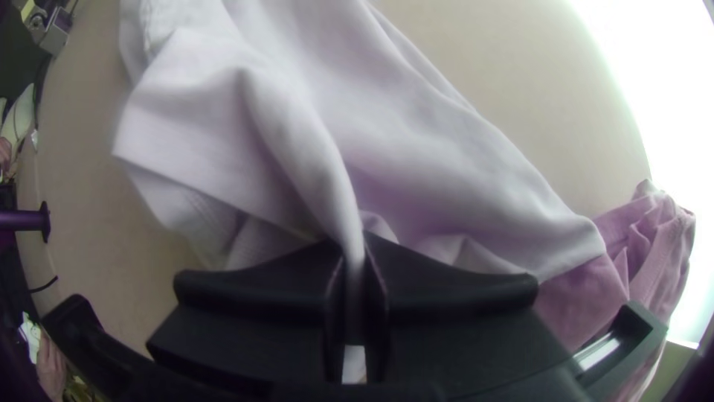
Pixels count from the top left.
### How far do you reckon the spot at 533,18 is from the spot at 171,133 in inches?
11.8

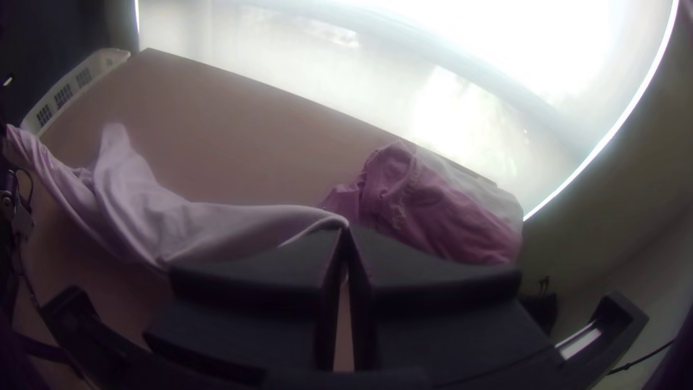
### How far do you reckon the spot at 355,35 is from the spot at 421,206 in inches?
19.5

